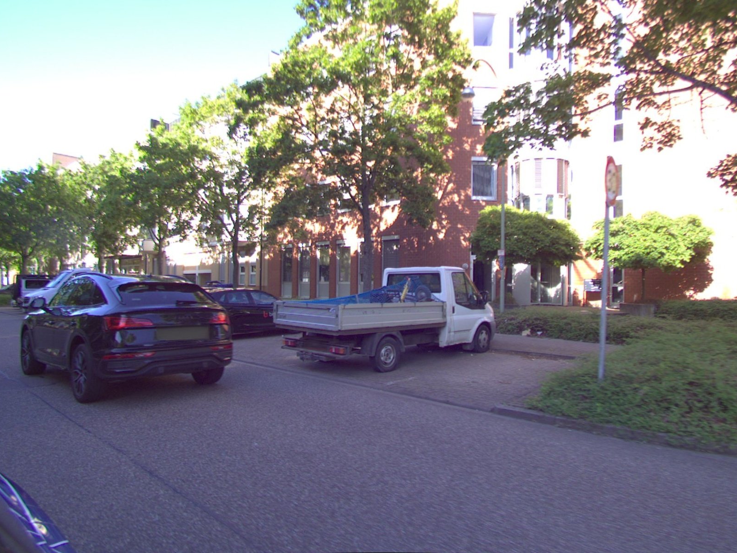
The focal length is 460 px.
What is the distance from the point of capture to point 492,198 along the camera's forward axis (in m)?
21.5

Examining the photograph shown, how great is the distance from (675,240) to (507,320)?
8.19 m

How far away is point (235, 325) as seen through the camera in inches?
224

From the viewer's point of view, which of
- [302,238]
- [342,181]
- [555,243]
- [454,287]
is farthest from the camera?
[302,238]

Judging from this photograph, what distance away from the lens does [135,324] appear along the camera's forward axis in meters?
5.14

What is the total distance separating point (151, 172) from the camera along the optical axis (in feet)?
78.4

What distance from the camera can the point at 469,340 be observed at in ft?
32.7

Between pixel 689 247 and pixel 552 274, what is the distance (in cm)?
1065

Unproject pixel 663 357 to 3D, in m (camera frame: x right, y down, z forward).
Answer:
(3.73, 0.99, 5.67)

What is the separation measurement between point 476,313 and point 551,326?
3576 millimetres

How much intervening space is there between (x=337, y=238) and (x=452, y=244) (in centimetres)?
744

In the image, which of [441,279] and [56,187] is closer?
[441,279]

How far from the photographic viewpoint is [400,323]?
8358mm

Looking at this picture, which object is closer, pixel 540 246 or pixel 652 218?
pixel 540 246

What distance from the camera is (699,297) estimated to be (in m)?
15.6

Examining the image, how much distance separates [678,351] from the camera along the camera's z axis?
18.8 feet

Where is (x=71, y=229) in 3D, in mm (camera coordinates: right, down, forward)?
(-23895, -3685, 38013)

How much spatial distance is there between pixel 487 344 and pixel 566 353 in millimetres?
1720

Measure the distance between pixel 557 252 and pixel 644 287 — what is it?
721 centimetres

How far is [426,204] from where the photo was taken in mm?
17814

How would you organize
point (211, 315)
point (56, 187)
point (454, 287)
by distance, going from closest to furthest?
1. point (211, 315)
2. point (454, 287)
3. point (56, 187)

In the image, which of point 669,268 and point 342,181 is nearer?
point 669,268

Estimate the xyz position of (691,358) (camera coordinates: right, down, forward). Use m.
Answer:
(3.83, 0.94, 5.30)
